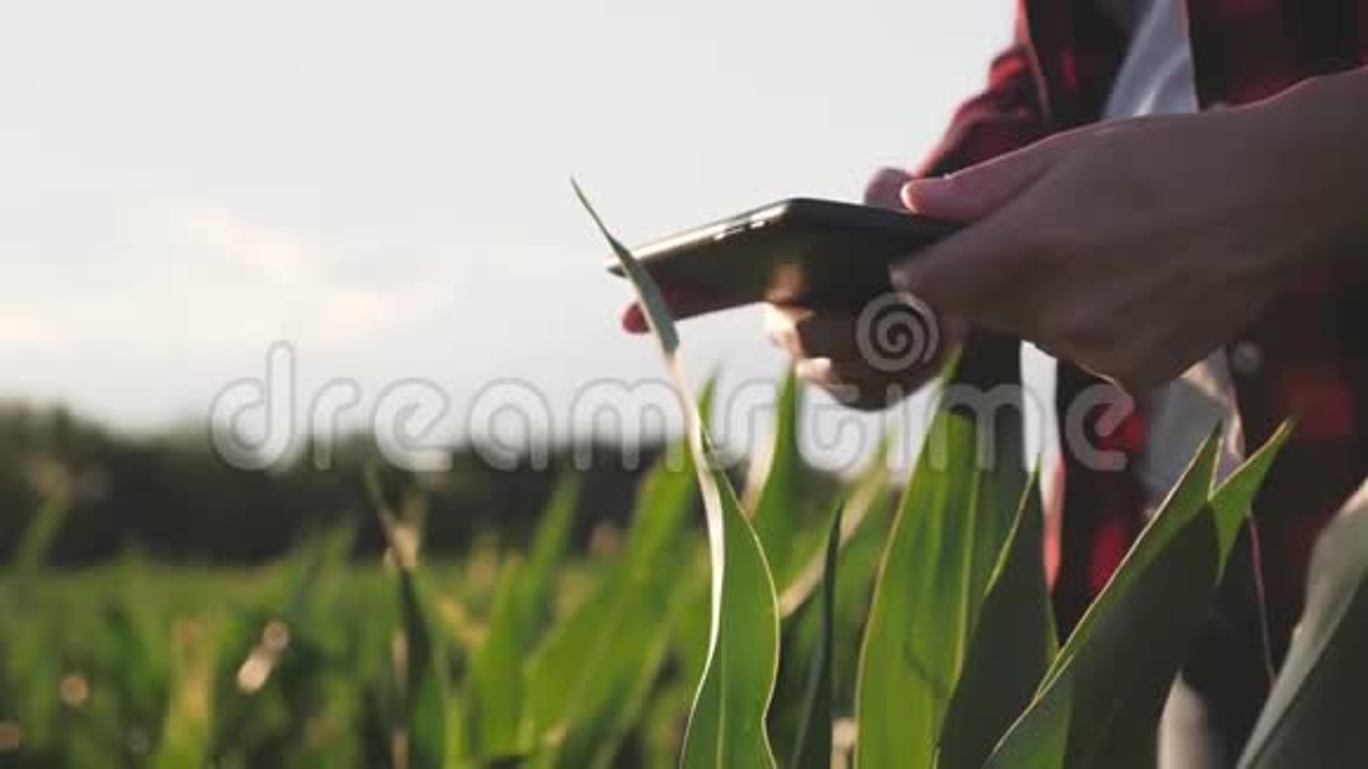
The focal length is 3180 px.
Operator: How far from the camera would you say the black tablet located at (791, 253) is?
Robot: From the viewpoint of this photo, the black tablet located at (791, 253) is 75 in away.
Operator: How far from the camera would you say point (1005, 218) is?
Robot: From the viewpoint of this photo, point (1005, 218) is 71 in away.
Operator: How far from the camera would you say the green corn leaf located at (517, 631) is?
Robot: From the viewpoint of this photo, the green corn leaf located at (517, 631) is 111 in away.
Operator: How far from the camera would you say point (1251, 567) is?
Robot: From the viewpoint of this photo, point (1251, 567) is 89 in away.
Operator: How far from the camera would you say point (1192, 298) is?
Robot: From the viewpoint of this photo, point (1192, 298) is 74 in away.
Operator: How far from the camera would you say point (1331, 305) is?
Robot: From the viewpoint of this photo, point (1331, 305) is 87 in away.
